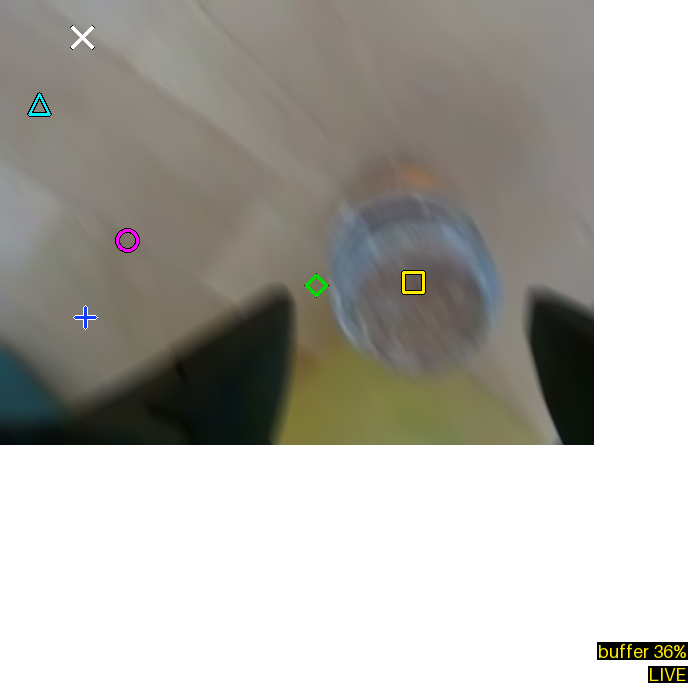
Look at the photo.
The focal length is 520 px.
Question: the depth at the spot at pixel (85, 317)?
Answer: 18.8 cm

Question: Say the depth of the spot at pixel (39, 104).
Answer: 16.4 cm

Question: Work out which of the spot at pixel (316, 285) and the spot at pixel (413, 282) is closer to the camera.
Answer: The spot at pixel (413, 282)

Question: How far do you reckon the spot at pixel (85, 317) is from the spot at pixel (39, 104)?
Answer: 7.1 cm

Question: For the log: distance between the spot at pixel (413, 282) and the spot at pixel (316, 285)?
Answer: 7.1 cm

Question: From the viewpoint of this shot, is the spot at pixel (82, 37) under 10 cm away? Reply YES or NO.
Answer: NO

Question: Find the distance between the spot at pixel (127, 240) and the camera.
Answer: 17.6 cm

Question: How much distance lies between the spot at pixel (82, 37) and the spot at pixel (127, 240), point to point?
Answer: 6.2 cm

